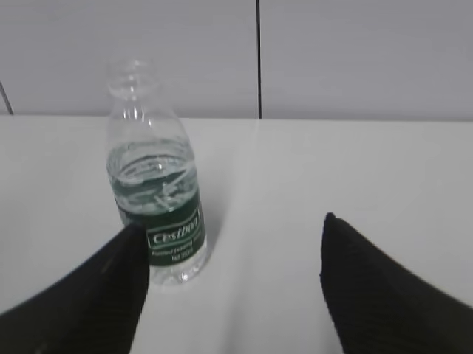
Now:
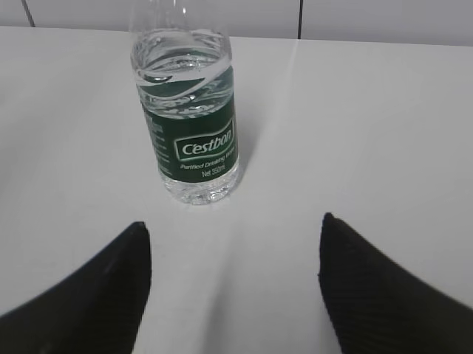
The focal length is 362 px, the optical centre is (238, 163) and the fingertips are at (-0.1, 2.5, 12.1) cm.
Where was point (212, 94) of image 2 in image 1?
[179, 189]
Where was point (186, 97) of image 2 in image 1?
[156, 195]
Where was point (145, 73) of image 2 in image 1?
[120, 178]
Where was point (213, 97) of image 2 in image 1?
[181, 192]
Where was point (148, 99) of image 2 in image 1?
[122, 199]
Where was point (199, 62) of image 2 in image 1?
[168, 164]
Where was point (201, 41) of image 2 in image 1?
[168, 146]
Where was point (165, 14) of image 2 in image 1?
[134, 127]
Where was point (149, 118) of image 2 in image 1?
[123, 214]
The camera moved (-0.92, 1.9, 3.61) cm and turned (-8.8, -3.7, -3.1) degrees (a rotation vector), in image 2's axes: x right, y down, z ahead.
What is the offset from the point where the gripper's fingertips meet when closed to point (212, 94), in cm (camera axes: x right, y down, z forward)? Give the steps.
In image 1: (179, 189)
Lens distortion: small
Without the rotation = (179, 189) rotated by (8.8, 3.7, 3.1) degrees = (203, 131)
Shift in y = 131 - 94 = 37 px
Pixels from centre = 131 - 163 = -32 px
Depth = (focal length · move down - pixels from centre · move ahead) / shift = (362 · 1.9 - (-32) · 3.61) / 37 = (687.8 - (-115.52)) / 37 = 803.32 / 37 = 21.7 cm
Right of the camera = (x - centre x) · depth / focal length = (212 - 238) · 21.7 / 362 = -1.6 cm
Down from the camera = (y - centre y) · depth / focal length = (94 - 163) · 21.7 / 362 = -4.1 cm
From the fingertips = (right, down, depth) - fingertips = (-1.6, -4.1, 21.7) - (-0.1, 2.5, 12.1) = (-1.5, -6.6, 9.6) cm
If I closed now, would that point be between the fingertips? no
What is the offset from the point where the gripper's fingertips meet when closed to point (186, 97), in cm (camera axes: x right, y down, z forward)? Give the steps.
In image 1: (156, 195)
Lens distortion: small
Without the rotation = (156, 195) rotated by (8.8, 3.7, 3.1) degrees = (180, 135)
Shift in y = 135 - 97 = 38 px
Pixels from centre = 135 - 163 = -28 px
Depth = (focal length · move down - pixels from centre · move ahead) / shift = (362 · 1.9 - (-28) · 3.61) / 38 = (687.8 - (-101.08)) / 38 = 788.88 / 38 = 20.8 cm
Right of the camera = (x - centre x) · depth / focal length = (186 - 238) · 20.8 / 362 = -3.0 cm
Down from the camera = (y - centre y) · depth / focal length = (97 - 163) · 20.8 / 362 = -3.8 cm
From the fingertips = (right, down, depth) - fingertips = (-3.0, -3.8, 20.8) - (-0.1, 2.5, 12.1) = (-2.9, -6.3, 8.7) cm
If I closed now, would that point be between the fingertips? no
